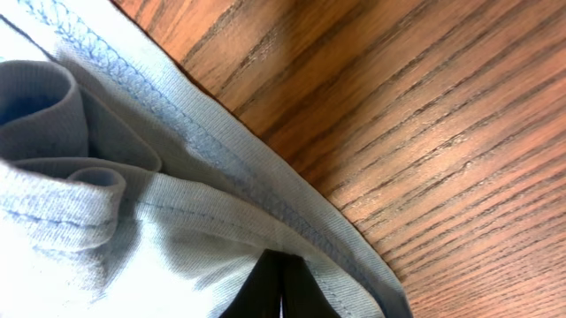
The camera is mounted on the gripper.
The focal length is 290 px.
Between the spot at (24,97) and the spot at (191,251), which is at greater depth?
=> spot at (191,251)
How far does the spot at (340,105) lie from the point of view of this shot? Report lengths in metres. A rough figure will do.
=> 0.07
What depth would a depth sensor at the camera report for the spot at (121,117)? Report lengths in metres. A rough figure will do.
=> 0.08
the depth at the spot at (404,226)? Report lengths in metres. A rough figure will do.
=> 0.09
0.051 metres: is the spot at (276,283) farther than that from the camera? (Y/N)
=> Y.
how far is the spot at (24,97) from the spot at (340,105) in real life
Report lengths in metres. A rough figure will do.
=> 0.07
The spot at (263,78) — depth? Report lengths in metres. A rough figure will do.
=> 0.07
